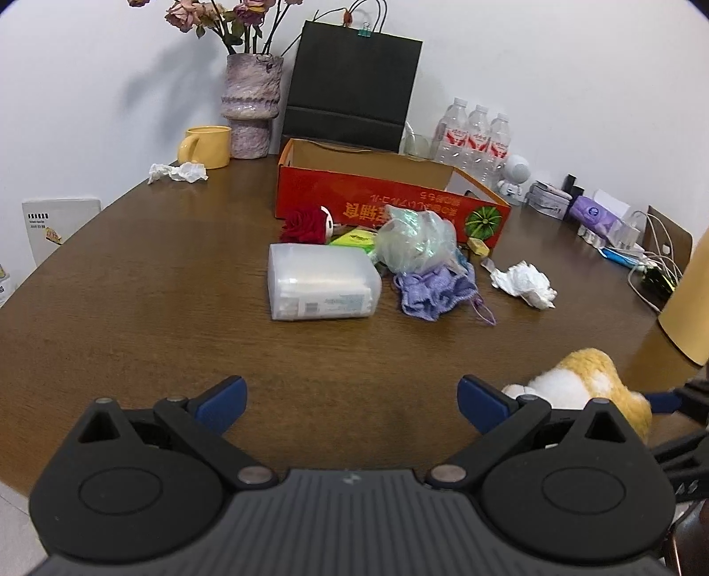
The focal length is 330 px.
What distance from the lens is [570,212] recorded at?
2.427ft

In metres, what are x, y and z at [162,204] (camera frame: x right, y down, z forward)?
(-0.277, -0.133, 0.411)

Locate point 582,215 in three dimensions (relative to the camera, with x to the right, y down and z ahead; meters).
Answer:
(0.598, -0.214, 0.698)

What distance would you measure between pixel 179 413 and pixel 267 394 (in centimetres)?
12.6

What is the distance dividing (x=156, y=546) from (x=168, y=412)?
0.163 ft

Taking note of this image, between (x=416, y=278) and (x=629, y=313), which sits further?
(x=629, y=313)

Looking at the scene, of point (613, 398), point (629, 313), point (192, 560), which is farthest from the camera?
point (629, 313)

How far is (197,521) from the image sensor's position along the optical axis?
4.2 centimetres

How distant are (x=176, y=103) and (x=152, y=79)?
109mm

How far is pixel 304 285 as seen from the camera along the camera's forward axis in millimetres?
246

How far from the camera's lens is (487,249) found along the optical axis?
44.0 centimetres

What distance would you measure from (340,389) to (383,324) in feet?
0.272

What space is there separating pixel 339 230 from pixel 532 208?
686 millimetres

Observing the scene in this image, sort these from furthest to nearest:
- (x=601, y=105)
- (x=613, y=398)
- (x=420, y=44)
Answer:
(x=601, y=105) → (x=420, y=44) → (x=613, y=398)

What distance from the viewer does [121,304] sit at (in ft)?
0.775

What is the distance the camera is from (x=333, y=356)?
241mm

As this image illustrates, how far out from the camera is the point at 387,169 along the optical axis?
1.985ft

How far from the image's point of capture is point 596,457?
53mm

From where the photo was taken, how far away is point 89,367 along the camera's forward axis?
0.581 ft

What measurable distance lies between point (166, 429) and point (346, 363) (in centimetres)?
16.8

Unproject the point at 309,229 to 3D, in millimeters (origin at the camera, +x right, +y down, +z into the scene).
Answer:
(-46, -71, 343)

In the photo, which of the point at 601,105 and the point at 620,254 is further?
the point at 601,105

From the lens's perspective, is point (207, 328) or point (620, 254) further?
point (620, 254)
